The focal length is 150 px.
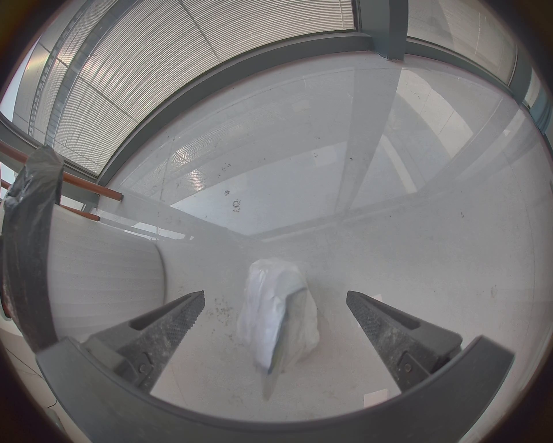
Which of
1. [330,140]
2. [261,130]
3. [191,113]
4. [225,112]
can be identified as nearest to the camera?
[330,140]

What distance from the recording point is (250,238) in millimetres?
191

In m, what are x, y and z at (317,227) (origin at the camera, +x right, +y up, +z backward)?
(0.049, -0.006, -0.170)

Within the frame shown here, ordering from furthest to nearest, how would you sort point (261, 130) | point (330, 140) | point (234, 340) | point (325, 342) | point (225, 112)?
1. point (225, 112)
2. point (261, 130)
3. point (330, 140)
4. point (234, 340)
5. point (325, 342)

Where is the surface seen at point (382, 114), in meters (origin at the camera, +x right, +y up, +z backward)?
(0.180, 0.180, -0.183)

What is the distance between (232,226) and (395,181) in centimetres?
22.4

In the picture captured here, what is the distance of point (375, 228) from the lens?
0.151 meters

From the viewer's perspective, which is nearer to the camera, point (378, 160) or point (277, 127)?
point (378, 160)

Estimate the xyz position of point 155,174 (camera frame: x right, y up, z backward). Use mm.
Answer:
(-317, 124, -319)

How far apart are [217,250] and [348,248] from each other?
0.553 feet

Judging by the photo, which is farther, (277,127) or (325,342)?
(277,127)

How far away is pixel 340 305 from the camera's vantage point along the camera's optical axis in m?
0.139

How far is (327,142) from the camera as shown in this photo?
19.6 cm

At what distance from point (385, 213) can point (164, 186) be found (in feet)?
1.350

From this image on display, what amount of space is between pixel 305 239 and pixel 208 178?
0.197 meters

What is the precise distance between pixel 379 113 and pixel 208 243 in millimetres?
347

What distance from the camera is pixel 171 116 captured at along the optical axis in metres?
0.383

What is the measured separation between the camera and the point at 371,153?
0.568ft

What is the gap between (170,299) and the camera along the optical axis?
20.4cm

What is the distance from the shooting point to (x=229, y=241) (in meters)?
0.199

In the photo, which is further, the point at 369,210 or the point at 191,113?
the point at 191,113

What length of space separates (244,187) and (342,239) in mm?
151

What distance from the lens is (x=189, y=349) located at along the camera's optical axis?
0.171 meters
